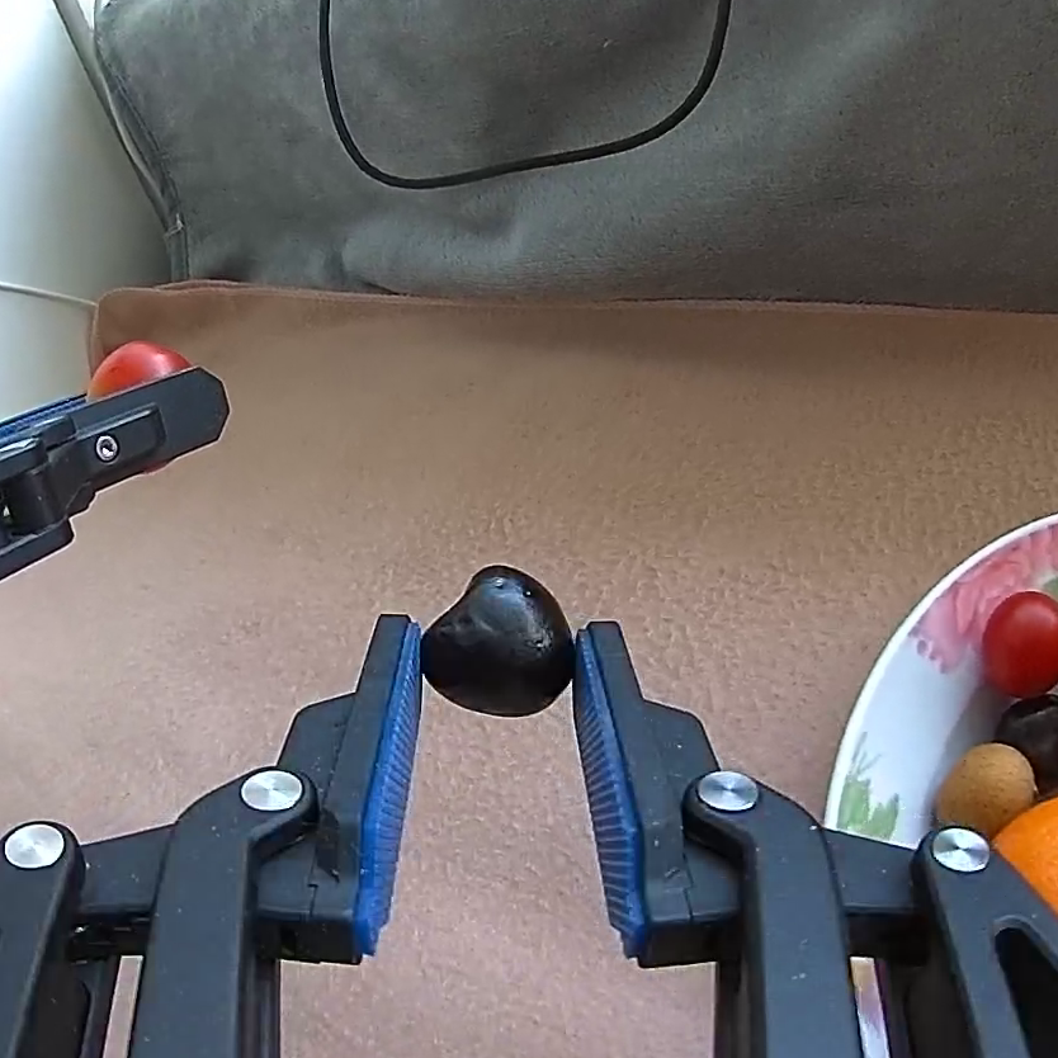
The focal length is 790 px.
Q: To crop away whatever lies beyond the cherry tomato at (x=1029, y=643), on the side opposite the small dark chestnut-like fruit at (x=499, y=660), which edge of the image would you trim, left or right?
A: right
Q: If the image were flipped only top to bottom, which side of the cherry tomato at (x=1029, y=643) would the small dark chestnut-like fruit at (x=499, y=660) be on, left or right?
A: left
